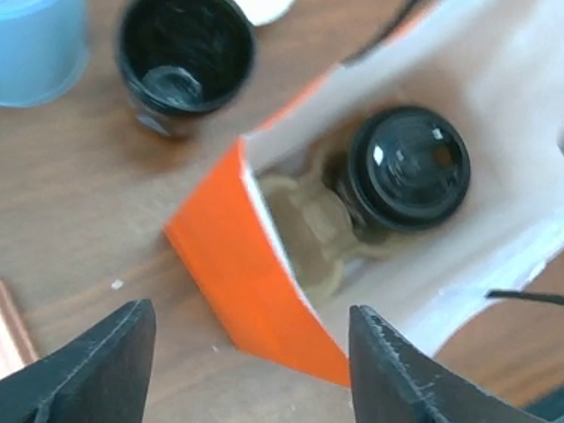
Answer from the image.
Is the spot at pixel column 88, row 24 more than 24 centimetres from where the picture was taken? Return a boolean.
true
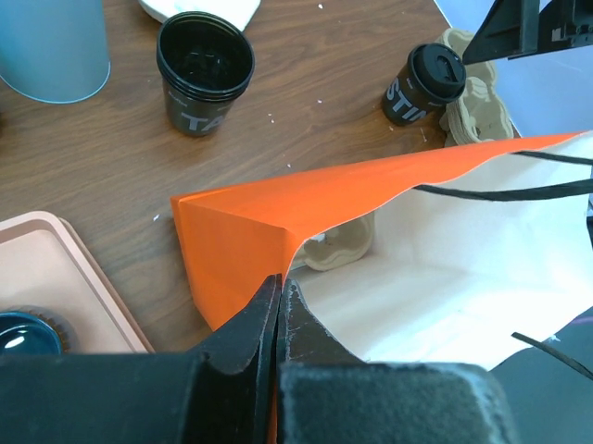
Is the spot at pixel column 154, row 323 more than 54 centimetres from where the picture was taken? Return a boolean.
false
